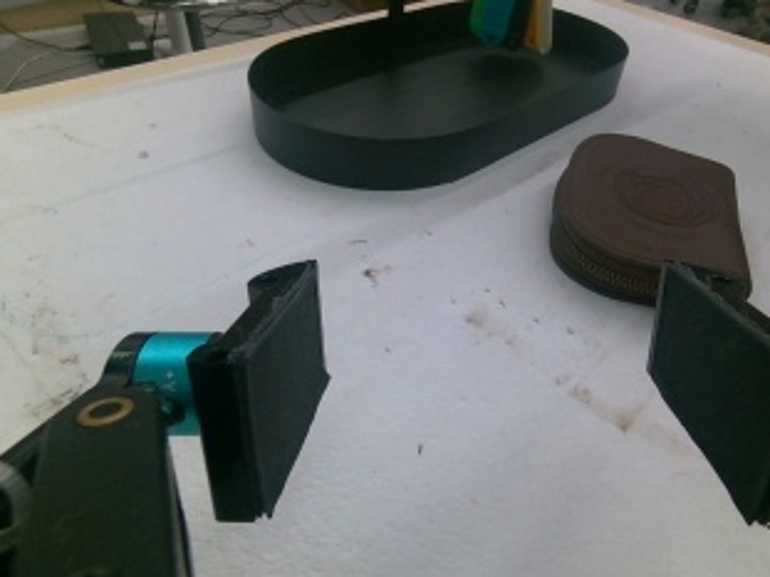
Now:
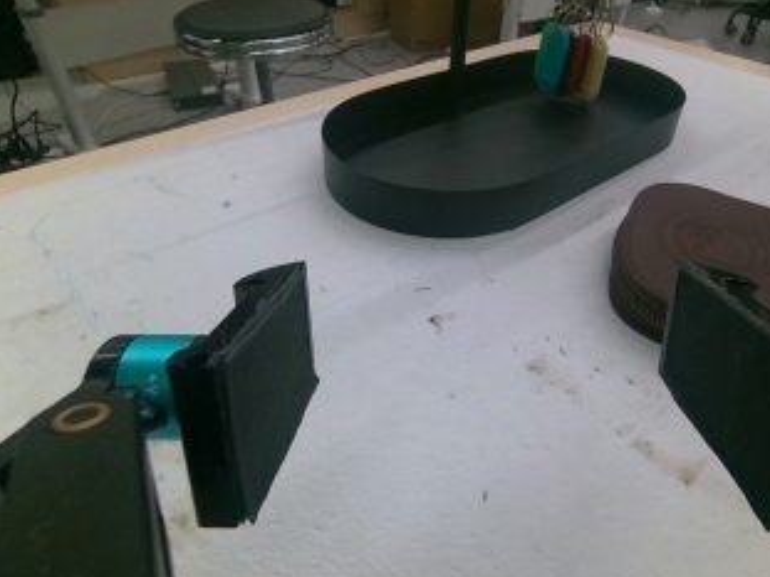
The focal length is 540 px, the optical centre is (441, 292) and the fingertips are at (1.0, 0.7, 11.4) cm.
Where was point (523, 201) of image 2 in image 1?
[465, 153]
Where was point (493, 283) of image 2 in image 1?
[432, 236]
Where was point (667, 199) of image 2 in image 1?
[608, 150]
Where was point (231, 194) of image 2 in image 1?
[149, 144]
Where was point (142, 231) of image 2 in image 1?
[45, 183]
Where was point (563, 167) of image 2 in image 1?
[507, 118]
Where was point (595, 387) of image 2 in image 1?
[534, 338]
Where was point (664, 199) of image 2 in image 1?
[605, 150]
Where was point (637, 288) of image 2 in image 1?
[580, 240]
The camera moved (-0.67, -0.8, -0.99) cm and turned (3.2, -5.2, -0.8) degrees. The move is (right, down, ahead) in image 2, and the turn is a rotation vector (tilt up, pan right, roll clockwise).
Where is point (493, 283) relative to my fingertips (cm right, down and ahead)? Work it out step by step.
Same point in image 1: (432, 236)
Lens distortion: small
Without the rotation = (432, 236) rotated by (-3.2, 5.2, 0.8) degrees = (482, 266)
Shift in y = 266 - 283 = -17 px
Pixels from centre = 266 - 292 = -26 px
Depth = (focal length * move down - pixels from centre * move ahead) / shift = (540 * (-0.8) - (-26) * (-0.99)) / (-17) = (-432 - 25.74) / (-17) = -457.74 / (-17) = 26.9 cm
Right of the camera = (x - centre x) * depth / focal length = (493 - 441) * 26.9 / 540 = 2.6 cm
Down from the camera = (y - centre y) * depth / focal length = (283 - 292) * 26.9 / 540 = -0.4 cm
Offset = (right, down, depth) - fingertips = (2.6, -0.4, 26.9) - (1.0, 0.7, 11.4) = (1.6, -1.1, 15.5) cm
Between the fingers? no
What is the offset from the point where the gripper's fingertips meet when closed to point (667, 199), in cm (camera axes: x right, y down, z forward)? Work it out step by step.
Same point in image 1: (608, 150)
Lens distortion: small
Without the rotation = (608, 150) rotated by (-3.2, 5.2, 0.8) degrees = (663, 180)
Shift in y = 180 - 199 = -19 px
Pixels from centre = 180 - 292 = -112 px
Depth = (focal length * move down - pixels from centre * move ahead) / shift = (540 * (-0.8) - (-112) * (-0.99)) / (-19) = (-432 - 110.88) / (-19) = -542.88 / (-19) = 28.6 cm
Right of the camera ~ 12.1 cm
Down from the camera ~ -5.0 cm
Offset = (right, down, depth) - fingertips = (12.1, -5.0, 28.6) - (1.0, 0.7, 11.4) = (11.1, -5.7, 17.2) cm
Between the fingers? no
